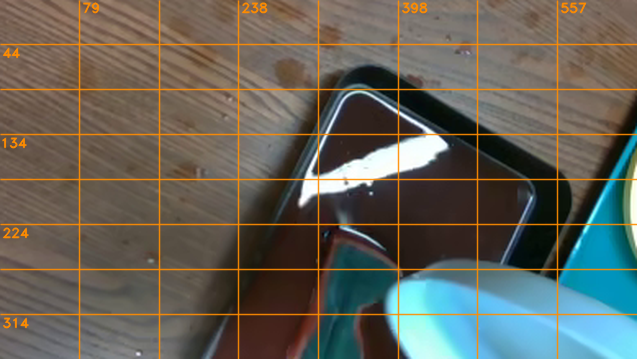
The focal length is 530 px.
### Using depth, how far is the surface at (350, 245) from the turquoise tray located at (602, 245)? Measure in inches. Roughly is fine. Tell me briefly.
It's about 8 inches.

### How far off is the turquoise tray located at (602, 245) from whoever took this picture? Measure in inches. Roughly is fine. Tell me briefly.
Looks like 16 inches.

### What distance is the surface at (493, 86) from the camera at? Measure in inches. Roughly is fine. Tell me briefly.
Roughly 15 inches from the viewpoint.

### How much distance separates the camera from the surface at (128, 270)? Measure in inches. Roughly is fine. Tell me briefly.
Approximately 14 inches.

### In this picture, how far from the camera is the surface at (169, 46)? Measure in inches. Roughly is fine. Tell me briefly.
I'd say 14 inches.

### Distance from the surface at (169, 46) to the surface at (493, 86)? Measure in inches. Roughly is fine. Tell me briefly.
9 inches

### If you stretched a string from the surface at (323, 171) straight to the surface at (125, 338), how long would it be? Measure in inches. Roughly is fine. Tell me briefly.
Looks like 7 inches.

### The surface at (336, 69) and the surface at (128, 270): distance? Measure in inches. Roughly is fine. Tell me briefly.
Best guess: 8 inches.

